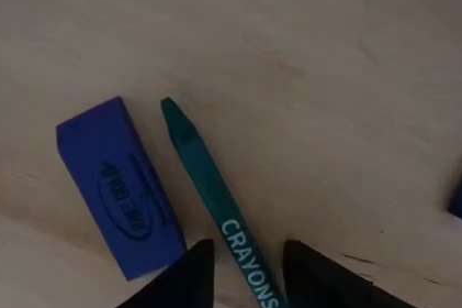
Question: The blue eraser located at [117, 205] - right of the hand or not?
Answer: No

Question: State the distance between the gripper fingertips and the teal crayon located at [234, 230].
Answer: 13 millimeters

